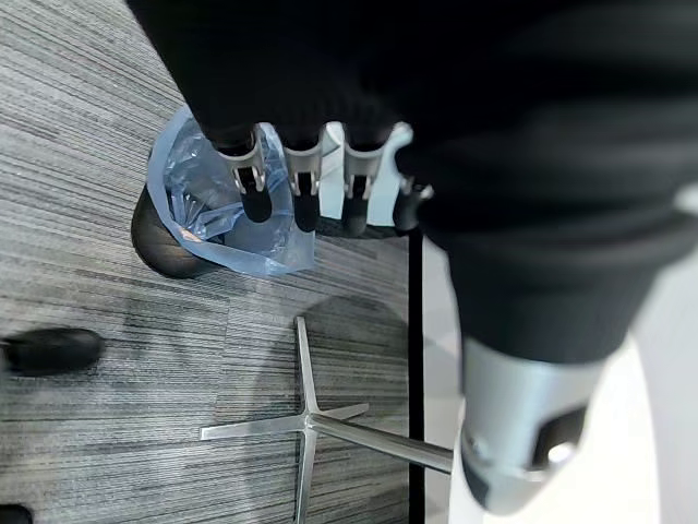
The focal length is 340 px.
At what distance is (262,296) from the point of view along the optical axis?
72.0 cm

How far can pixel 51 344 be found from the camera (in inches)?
18.69

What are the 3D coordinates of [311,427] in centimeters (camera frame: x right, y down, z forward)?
(-9.5, 30.6, 71.7)

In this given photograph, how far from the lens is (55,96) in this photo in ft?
1.708

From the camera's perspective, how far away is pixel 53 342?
18.79 inches

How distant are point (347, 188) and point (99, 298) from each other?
56.2 cm

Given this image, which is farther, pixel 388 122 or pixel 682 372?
pixel 682 372

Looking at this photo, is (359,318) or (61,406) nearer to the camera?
(61,406)

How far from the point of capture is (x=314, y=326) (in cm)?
79.9

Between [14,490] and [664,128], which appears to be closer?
[664,128]

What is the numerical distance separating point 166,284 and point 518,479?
650 mm

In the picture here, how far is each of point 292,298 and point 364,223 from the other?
61.5cm

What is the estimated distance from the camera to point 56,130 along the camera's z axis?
1.696ft

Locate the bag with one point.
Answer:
(224,213)

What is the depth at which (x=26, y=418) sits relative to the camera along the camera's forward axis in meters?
0.473

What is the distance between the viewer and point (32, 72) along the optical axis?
50.4 centimetres

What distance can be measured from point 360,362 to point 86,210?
2.118 ft

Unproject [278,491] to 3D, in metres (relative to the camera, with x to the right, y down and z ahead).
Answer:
(-0.161, 0.434, 0.707)
